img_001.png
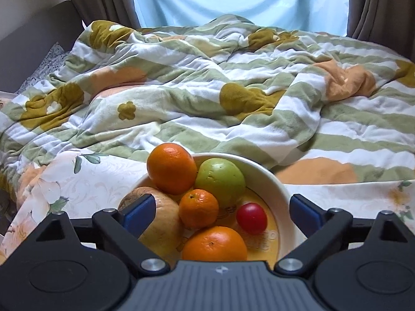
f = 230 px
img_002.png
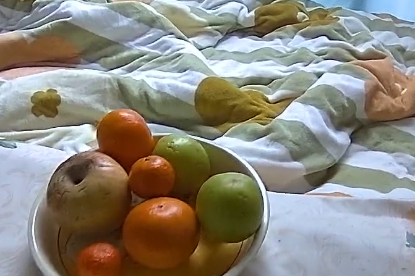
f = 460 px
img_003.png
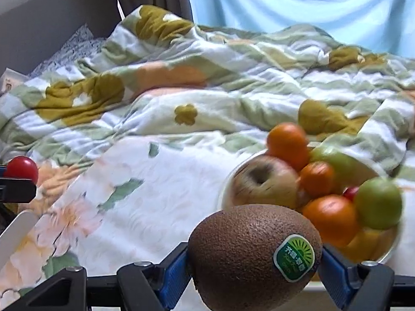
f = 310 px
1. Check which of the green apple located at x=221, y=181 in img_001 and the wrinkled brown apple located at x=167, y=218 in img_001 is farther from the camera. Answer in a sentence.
That would be the green apple.
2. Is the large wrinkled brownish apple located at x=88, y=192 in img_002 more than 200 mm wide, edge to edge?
nope
